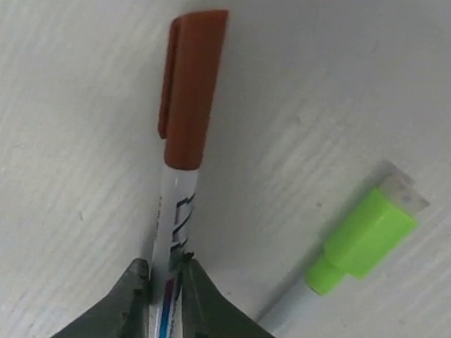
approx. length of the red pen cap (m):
0.04
